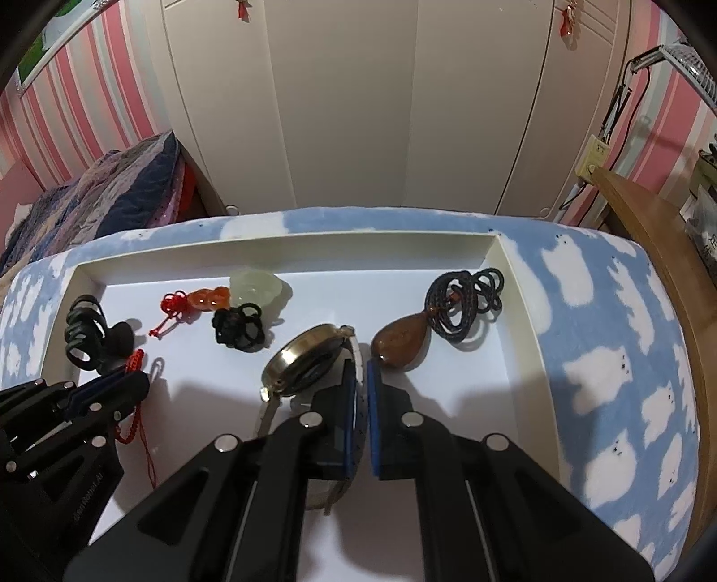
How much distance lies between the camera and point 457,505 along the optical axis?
1.68 inches

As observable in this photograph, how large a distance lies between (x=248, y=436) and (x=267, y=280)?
91mm

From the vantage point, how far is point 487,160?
2.705 ft

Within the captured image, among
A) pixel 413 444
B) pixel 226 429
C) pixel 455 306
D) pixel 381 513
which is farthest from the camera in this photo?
pixel 455 306

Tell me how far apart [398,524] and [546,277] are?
0.188m

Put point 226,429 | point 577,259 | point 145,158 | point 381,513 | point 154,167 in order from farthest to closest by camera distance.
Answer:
point 145,158 → point 154,167 → point 577,259 → point 226,429 → point 381,513

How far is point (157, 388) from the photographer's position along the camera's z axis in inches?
5.15

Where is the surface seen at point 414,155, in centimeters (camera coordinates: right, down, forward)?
(18.7, -47.3, 83.9)

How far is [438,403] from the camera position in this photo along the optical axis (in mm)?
133

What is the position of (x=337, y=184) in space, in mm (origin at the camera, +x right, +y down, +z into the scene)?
(-79, -398, 944)

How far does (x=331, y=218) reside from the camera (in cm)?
20.3

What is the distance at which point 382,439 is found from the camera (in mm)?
71

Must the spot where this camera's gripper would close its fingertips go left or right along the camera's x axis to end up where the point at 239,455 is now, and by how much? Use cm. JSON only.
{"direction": "left", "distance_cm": 3.4}

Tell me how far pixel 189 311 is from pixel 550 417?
0.214 metres

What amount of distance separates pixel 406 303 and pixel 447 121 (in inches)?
32.53

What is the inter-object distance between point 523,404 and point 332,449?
11.1 cm

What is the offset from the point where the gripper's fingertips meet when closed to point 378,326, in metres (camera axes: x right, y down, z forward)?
(0.010, -0.019, 0.026)

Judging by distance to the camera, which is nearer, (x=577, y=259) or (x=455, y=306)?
(x=455, y=306)

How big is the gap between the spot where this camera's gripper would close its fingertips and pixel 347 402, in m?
0.042

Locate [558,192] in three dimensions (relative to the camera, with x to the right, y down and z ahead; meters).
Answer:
(0.850, -0.437, 0.896)

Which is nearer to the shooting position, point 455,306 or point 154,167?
point 455,306

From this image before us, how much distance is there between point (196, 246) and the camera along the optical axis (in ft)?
0.481

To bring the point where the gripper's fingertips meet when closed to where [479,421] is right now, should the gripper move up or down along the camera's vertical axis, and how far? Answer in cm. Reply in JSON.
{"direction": "down", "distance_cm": 3.2}

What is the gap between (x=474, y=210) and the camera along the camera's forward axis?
1022 millimetres

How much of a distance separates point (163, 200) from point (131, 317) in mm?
745

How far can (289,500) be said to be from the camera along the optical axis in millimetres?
45

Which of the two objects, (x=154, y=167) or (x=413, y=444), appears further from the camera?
(x=154, y=167)
